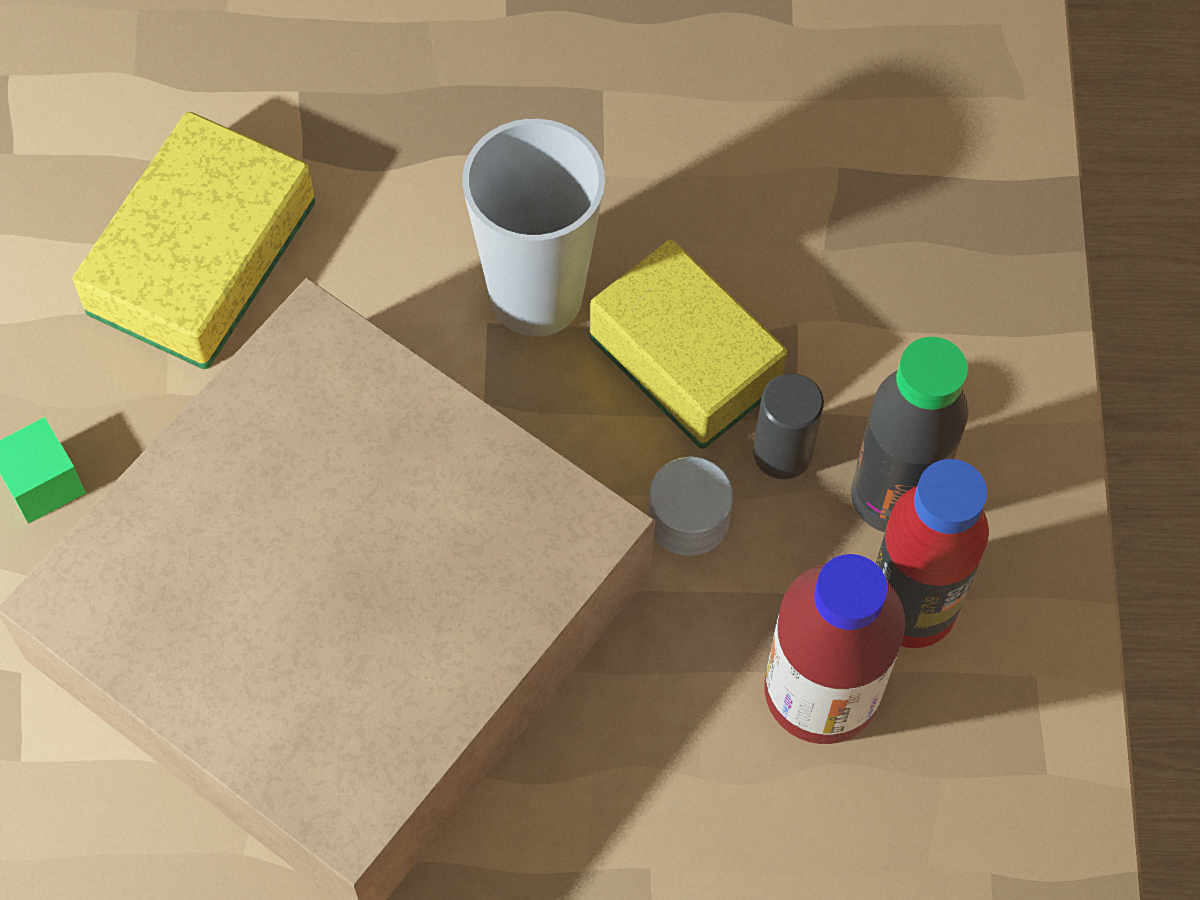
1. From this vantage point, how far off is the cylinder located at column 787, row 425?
I'd say 1125 mm.
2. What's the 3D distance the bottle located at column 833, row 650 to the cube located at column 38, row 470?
Estimated: 397 mm.
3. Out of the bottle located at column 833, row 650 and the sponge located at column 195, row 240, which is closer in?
The closer one is the bottle.
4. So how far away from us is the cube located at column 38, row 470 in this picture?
Its depth is about 1141 mm.
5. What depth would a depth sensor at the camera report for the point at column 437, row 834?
Its depth is about 1095 mm.
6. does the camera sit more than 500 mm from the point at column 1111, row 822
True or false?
True
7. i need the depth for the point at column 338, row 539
1089 mm, roughly.
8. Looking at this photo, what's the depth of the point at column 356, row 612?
The camera is 1074 mm from the point at column 356, row 612.
